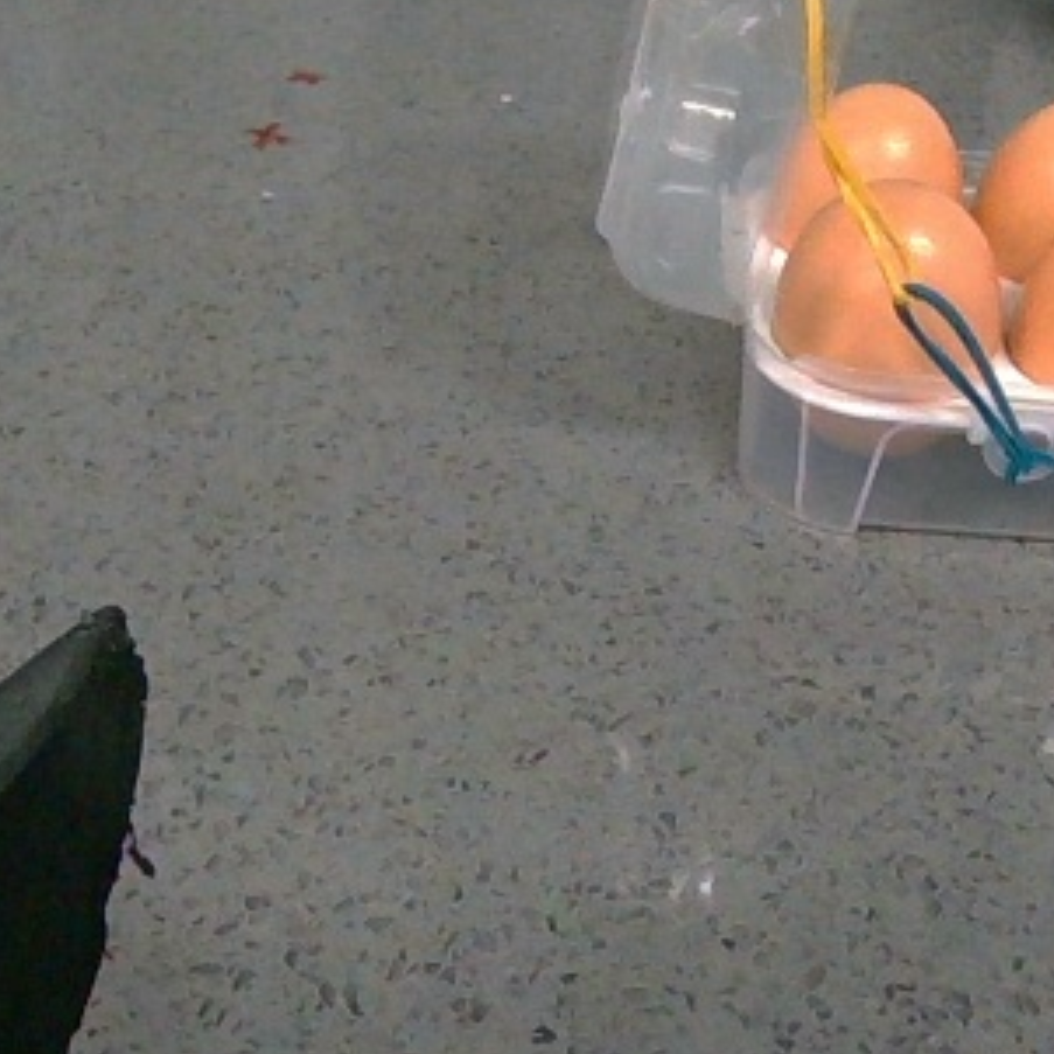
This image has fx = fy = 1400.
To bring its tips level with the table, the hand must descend 3.9 in.
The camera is 6.7 in above the table.
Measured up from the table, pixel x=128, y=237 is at 0.0 in.
